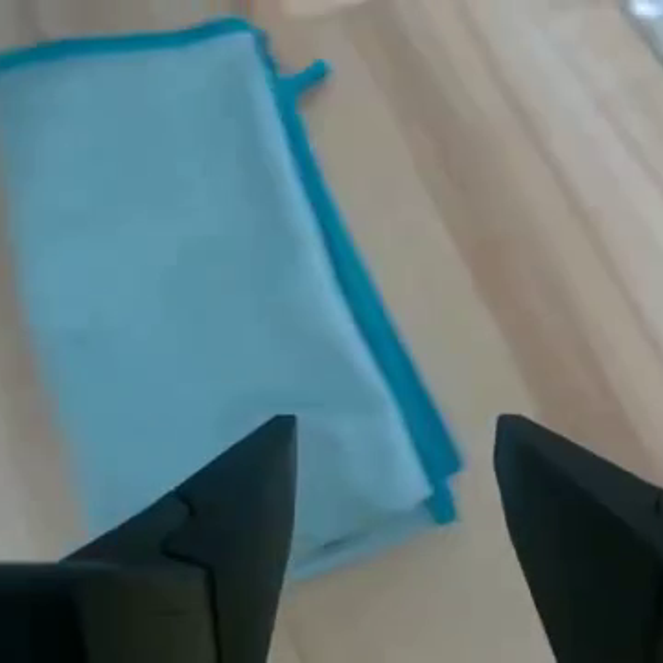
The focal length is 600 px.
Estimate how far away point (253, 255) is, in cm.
20.4
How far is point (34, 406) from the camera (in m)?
0.178
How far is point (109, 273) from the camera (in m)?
0.196
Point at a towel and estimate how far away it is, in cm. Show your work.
Location: (188, 277)
Opposite edges: (36, 351), (356, 252)
Span in the image = √((356 − 36)² + (351 − 252)²) = 335 px
Physical span ≈ 10.8 cm
Depth = focal length × physical span ÷ span in the image = 600 × 10.8 ÷ 335 = 19.3 cm
